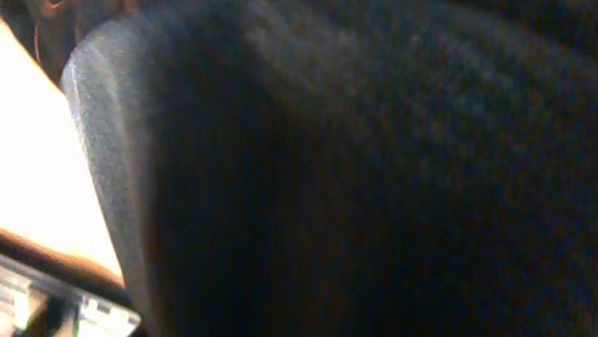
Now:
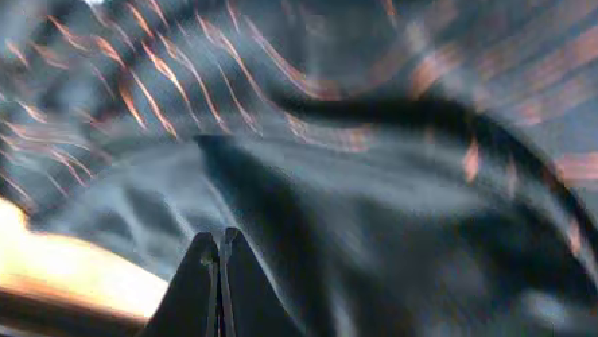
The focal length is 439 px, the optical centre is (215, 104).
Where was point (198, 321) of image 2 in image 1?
on the gripper
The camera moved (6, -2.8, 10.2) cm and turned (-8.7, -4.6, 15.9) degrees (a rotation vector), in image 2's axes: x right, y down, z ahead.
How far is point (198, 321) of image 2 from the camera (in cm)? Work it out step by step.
Match in image 1: it moves with the camera, so can't triangulate
Depth by eye ~ 6.0 cm
